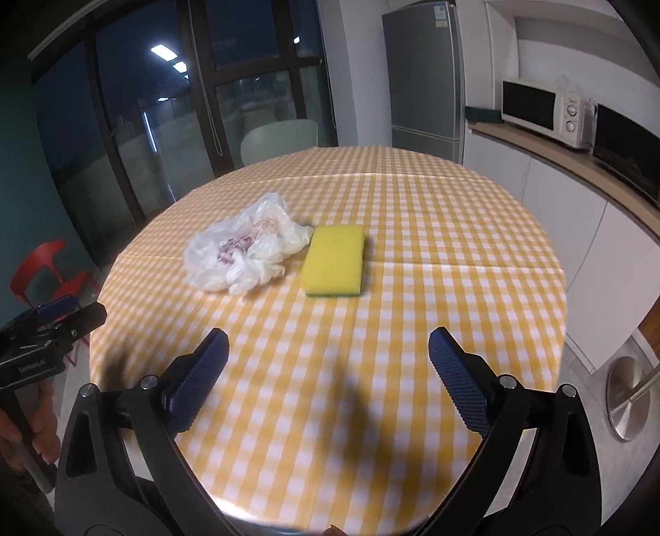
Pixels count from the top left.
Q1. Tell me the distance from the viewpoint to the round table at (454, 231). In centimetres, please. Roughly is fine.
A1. From the viewpoint of this photo, the round table at (454, 231) is 30 cm away.

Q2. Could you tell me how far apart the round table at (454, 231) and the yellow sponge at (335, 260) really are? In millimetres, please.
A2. The Euclidean distance from the round table at (454, 231) to the yellow sponge at (335, 260) measures 173 mm.

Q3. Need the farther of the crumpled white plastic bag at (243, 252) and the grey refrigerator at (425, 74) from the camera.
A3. As for the crumpled white plastic bag at (243, 252) and the grey refrigerator at (425, 74), the farther away is the grey refrigerator.

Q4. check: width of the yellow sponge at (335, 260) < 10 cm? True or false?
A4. true

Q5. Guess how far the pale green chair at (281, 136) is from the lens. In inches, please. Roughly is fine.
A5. From where the picture was taken, the pale green chair at (281, 136) is about 46 in away.

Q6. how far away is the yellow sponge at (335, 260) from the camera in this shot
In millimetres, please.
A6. The distance between the lens and the yellow sponge at (335, 260) is 249 mm.

